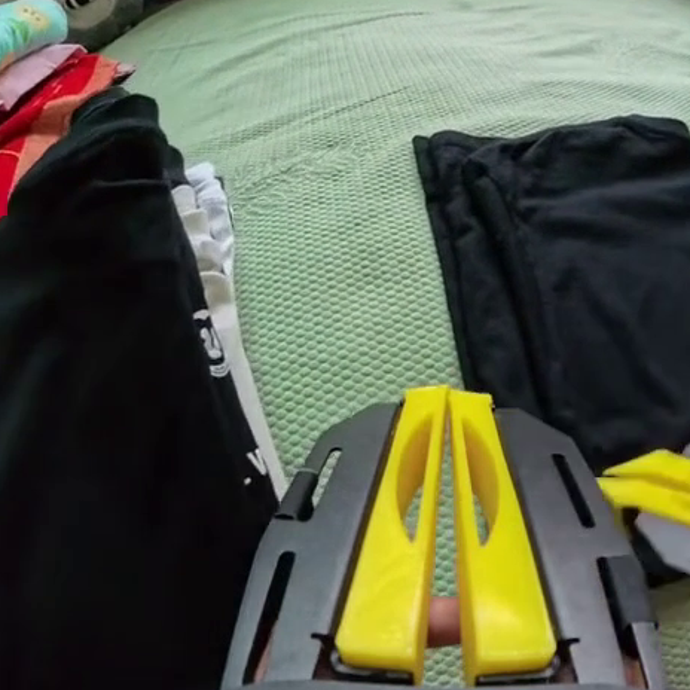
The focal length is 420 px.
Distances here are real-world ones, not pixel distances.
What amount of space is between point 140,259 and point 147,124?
70 mm

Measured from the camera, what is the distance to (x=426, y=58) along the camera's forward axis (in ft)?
1.60

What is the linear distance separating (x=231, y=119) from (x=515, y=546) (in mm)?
545

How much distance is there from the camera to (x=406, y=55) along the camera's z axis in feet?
1.64

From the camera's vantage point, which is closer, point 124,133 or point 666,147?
point 124,133

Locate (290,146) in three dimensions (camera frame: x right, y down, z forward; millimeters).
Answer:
(-61, -198, 406)

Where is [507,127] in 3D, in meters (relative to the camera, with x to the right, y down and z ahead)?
(0.150, -0.226, 0.377)

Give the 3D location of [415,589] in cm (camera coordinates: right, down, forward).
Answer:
(1.1, 4.3, 6.5)

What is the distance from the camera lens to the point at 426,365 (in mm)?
264

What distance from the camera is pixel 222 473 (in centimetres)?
17.0

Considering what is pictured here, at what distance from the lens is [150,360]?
169mm

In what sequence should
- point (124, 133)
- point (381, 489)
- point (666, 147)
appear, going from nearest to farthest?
point (381, 489) → point (124, 133) → point (666, 147)

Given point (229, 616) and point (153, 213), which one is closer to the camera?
point (229, 616)

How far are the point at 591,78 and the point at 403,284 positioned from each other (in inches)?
16.69

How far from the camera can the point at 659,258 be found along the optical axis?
263 mm

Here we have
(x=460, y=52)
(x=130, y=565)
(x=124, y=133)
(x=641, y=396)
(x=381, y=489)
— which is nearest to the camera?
(x=381, y=489)

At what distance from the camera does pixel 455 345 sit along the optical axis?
265 mm

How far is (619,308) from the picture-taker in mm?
249

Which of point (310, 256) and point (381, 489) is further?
point (310, 256)

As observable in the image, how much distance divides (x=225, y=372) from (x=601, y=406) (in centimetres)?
21.8

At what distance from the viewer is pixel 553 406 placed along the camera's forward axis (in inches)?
9.18

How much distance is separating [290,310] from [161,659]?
22.4 centimetres

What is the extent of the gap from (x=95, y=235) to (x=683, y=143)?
1.534ft
